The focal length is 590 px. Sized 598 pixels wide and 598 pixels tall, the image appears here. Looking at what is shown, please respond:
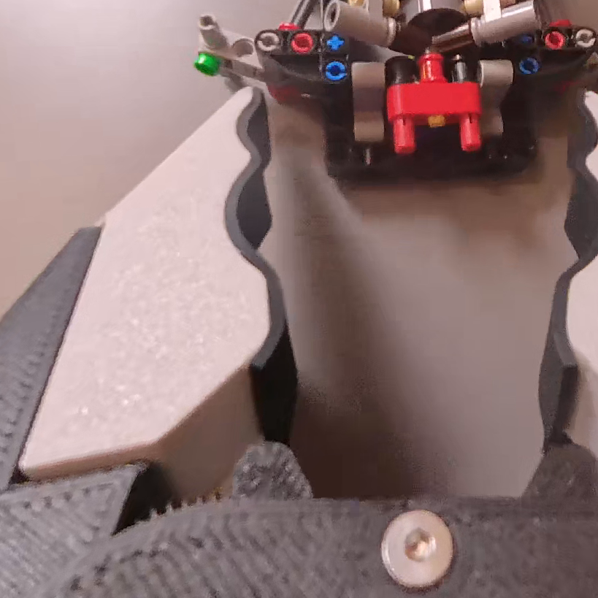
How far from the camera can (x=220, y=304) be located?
0.276ft

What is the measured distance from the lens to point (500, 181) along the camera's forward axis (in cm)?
15.4

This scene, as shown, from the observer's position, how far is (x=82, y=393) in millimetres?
78

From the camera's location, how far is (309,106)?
0.161 metres

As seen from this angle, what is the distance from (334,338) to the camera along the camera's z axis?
0.155 meters

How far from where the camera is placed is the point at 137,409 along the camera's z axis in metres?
0.075

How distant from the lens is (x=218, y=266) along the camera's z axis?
8.9 cm

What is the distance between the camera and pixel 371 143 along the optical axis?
5.69 inches
